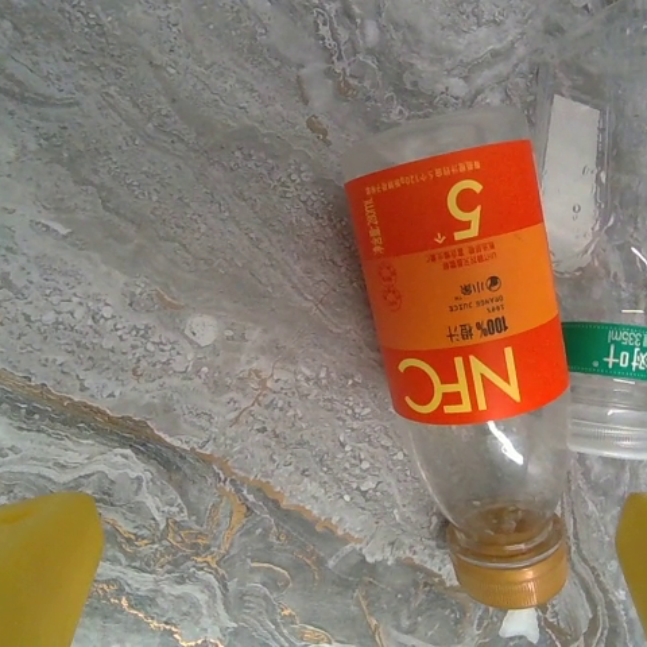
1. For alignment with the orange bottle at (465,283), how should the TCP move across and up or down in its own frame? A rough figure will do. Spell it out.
right: three centimetres / up: two centimetres
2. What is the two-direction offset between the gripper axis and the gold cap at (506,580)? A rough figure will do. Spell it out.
right: five centimetres / down: eight centimetres
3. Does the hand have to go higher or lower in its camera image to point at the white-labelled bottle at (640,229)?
up
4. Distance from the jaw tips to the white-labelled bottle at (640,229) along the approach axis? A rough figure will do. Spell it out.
eleven centimetres
